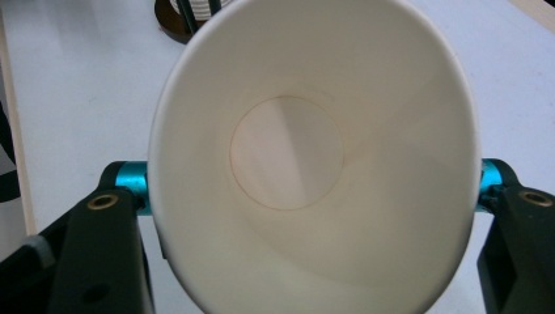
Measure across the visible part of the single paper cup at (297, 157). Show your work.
Physical size ~ 8.0 cm
Edge pixels: (149, 157), (479, 157)
Size in pixels = 479 - 149 = 330 px
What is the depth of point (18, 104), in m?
0.25
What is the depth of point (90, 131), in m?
0.24
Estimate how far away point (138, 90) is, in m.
0.26
